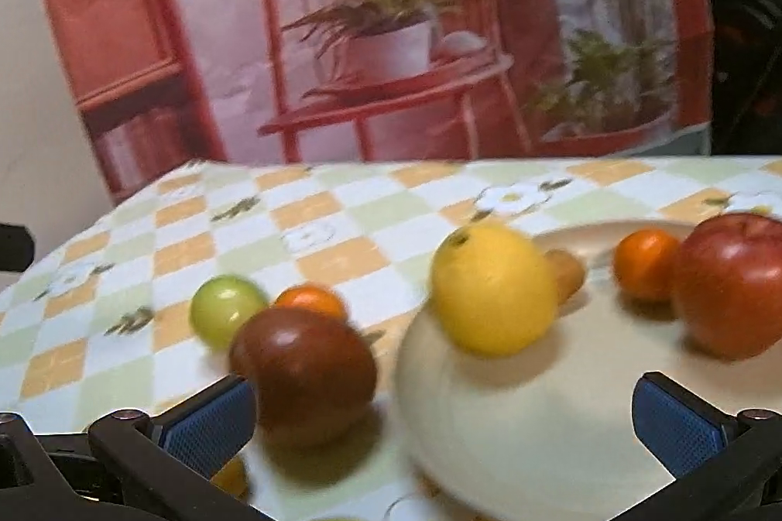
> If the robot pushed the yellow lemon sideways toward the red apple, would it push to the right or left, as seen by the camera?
Right.
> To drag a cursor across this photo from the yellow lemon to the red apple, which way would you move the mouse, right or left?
Right.
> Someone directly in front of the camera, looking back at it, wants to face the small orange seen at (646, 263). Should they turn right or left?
Left.
